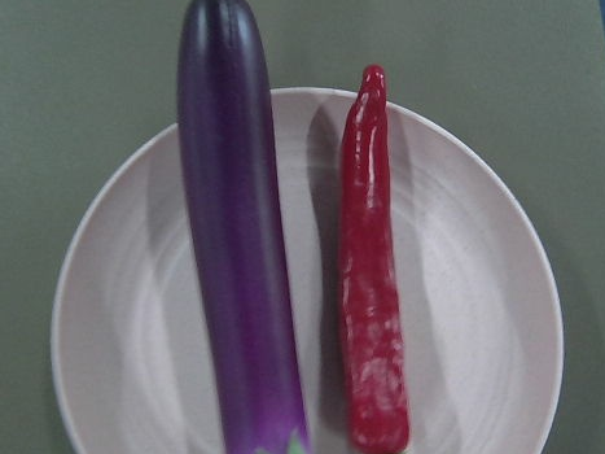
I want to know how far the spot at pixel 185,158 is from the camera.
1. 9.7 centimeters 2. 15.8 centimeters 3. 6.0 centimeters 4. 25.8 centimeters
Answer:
4
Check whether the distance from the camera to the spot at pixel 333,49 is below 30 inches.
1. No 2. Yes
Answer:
2
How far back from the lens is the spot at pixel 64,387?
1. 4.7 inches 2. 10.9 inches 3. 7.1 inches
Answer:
2
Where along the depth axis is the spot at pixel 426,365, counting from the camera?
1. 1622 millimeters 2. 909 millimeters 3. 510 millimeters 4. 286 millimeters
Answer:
4
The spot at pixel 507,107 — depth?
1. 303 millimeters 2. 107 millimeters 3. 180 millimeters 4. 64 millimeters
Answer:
1
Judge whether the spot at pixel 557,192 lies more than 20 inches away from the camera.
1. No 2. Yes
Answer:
1
